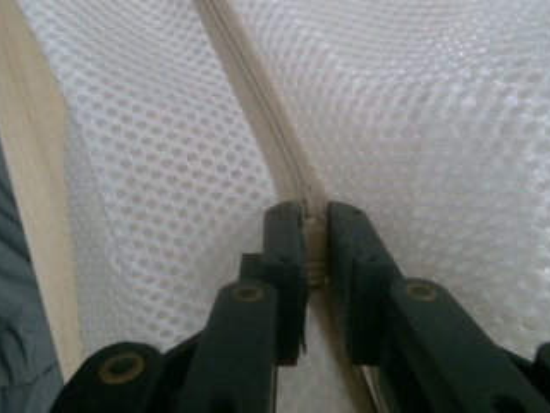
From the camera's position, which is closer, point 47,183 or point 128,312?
point 128,312

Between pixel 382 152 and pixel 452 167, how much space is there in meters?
0.02

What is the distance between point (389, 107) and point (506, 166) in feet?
0.10

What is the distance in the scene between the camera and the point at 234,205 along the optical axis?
0.300 ft

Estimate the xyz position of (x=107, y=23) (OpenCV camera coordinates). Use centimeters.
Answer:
(-4.9, -5.4, 10.9)

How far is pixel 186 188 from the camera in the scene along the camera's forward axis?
9.1cm

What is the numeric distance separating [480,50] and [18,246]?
225 millimetres

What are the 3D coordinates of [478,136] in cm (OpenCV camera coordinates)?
(4.8, -1.7, 8.8)

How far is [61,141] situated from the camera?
14.0cm

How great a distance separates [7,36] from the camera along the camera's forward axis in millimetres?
151

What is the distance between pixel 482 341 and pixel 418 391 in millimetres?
13

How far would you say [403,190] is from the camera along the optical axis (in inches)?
3.73

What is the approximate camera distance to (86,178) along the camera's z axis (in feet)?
0.30

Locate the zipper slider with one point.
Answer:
(310,233)

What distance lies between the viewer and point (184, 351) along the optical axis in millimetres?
64

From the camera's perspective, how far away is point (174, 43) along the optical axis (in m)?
0.11

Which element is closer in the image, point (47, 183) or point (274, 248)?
point (274, 248)

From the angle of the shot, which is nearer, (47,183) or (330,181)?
(330,181)
